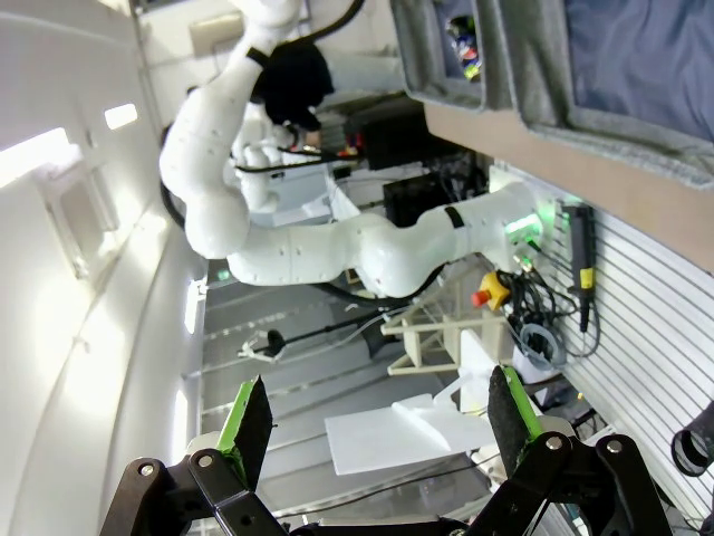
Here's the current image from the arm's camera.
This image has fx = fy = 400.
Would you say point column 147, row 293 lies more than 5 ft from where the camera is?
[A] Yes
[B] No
[A] Yes
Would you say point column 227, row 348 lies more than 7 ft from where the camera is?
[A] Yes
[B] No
[A] Yes
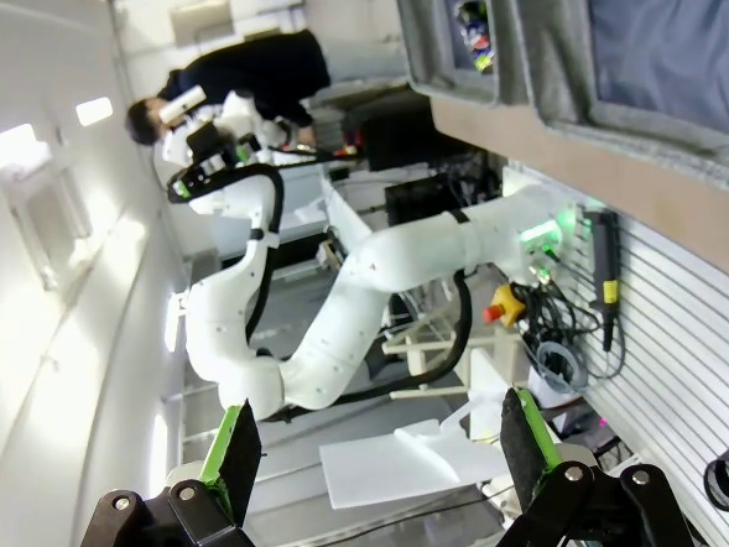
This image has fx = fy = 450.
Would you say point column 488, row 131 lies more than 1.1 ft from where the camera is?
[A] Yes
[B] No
[A] Yes
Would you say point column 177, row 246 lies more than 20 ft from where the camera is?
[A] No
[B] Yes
[A] No
